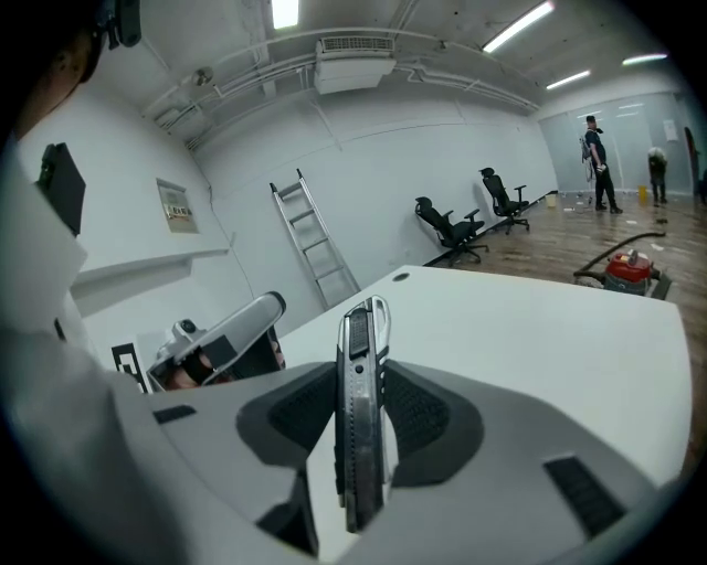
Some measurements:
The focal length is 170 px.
How far is the surface at [268, 288] from me, looking through this camera? 1.98 m
How far is the surface at [306, 317] from me, looking through this camera? 2.14 m
How far is the surface at [463, 328] from me, looking through this camera? 0.27 m
How far is the surface at [325, 295] from me, looking through this camera? 2.15 m
How far is the surface at [280, 182] from me, looking through this camera? 1.76 m
How far is the surface at [386, 286] from me, looking through this camera? 0.59 m
Could you estimate how far the surface at [417, 251] is from the camera? 2.36 m
